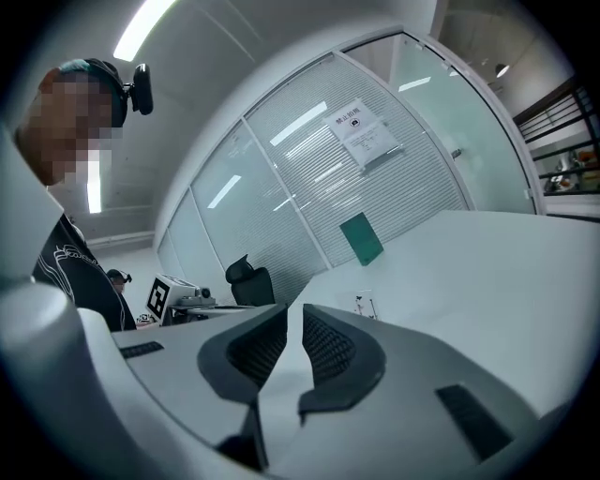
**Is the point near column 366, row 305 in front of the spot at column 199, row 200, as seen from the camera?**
yes

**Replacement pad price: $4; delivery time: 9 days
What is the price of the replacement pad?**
The replacement pad costs $4.

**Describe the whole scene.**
A gripper with dark, textured jaws points across a white surface in a room lit by long ceiling lights. Glass partitions run behind it, with a paper notice stuck up and a flat green item lower down. On the left are a person with a blurred face and a device strapped to their head, a black chair, and another person further back.

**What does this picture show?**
It is a fisheye view from a gripper in a bright room with glass partitions, with a person wearing a head-mounted device on the left.

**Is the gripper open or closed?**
The gripper is partly open, with a narrow gap between its jaws.

